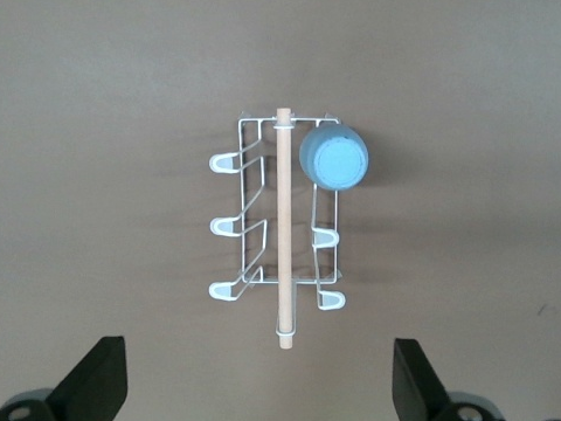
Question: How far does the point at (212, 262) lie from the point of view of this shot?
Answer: about 0.655 meters

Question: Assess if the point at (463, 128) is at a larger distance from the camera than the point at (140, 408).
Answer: no

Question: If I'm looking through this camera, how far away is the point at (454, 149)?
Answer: about 0.600 meters

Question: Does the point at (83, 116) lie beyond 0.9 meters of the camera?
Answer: no

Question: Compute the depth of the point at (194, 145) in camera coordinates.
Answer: about 0.619 meters

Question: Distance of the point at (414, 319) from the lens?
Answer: about 0.656 meters

